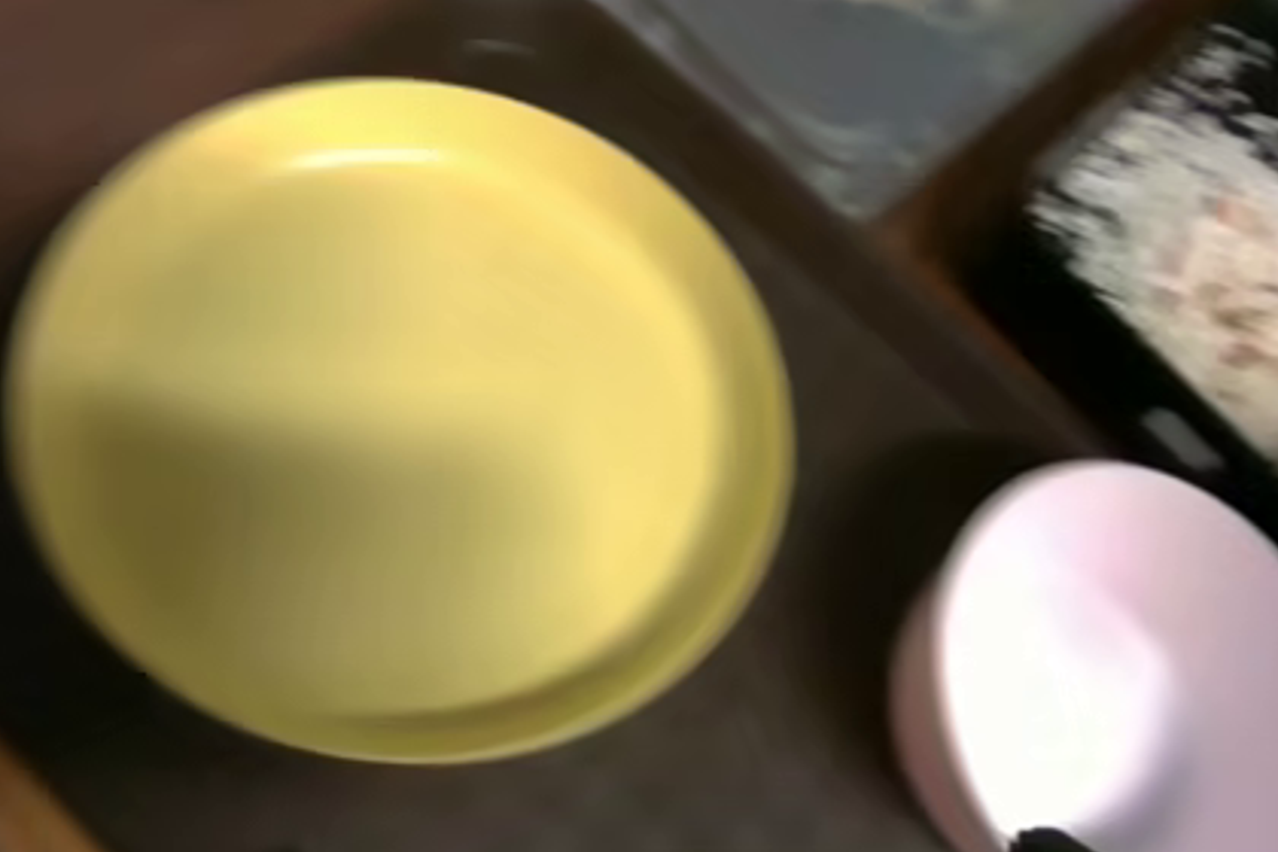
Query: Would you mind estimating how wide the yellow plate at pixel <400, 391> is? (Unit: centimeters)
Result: 18.9
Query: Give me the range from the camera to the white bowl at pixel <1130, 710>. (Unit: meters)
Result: 0.289
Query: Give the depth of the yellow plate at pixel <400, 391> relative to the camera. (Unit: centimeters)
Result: 26.2
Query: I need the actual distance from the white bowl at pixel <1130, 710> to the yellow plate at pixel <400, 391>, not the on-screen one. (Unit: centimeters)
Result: 22.8
